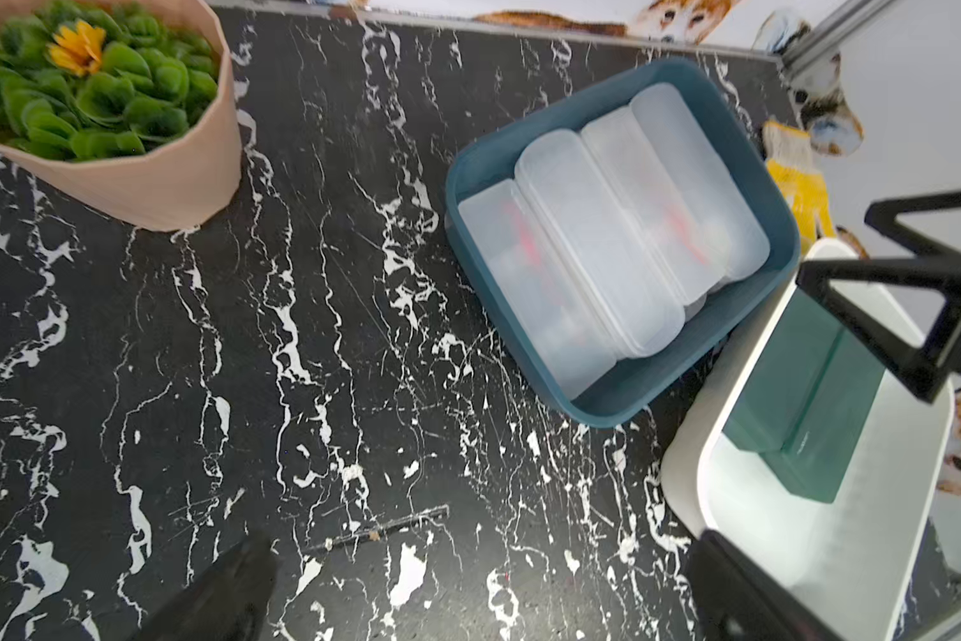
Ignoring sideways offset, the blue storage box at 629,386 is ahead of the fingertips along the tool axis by 0.248 metres.
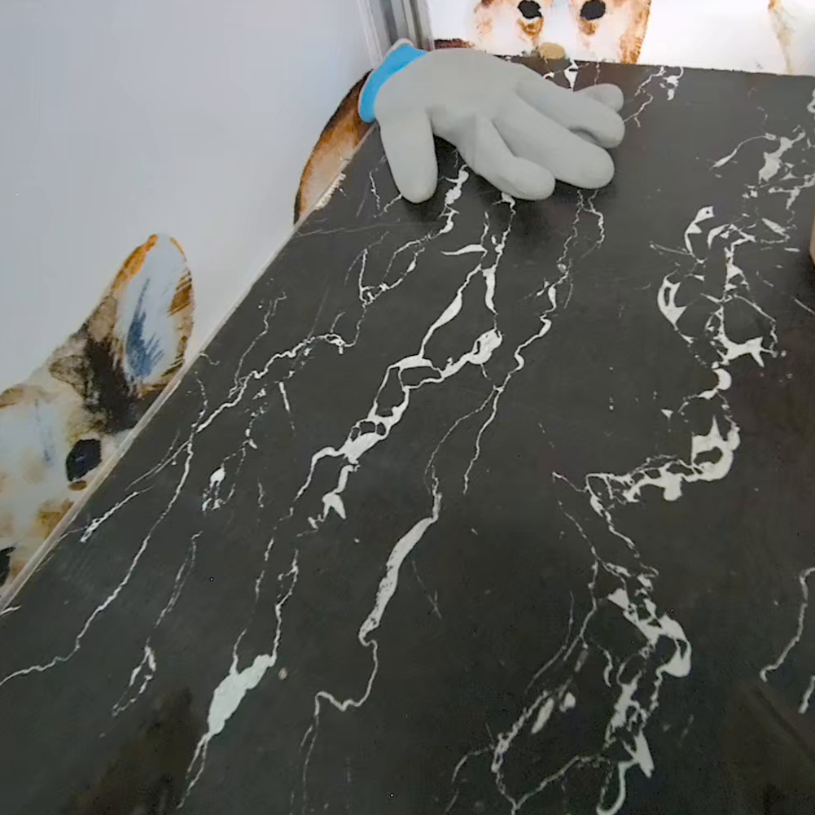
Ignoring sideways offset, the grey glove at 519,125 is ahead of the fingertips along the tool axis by 0.275 metres.
